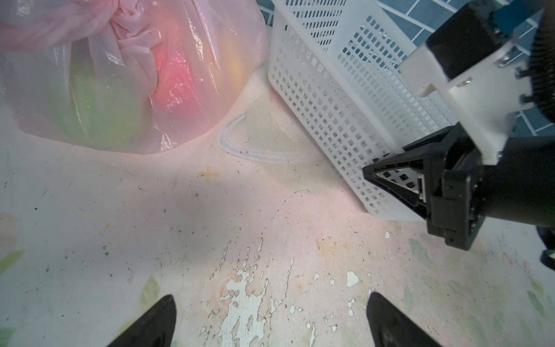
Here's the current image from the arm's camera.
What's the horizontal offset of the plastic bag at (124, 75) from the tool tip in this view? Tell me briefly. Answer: 13.2 cm left, roughly.
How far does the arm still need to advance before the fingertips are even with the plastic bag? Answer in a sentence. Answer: I'd say 13.5 cm.
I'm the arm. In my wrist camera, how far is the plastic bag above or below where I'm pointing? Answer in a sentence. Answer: Moving 9.2 cm up aligns it.
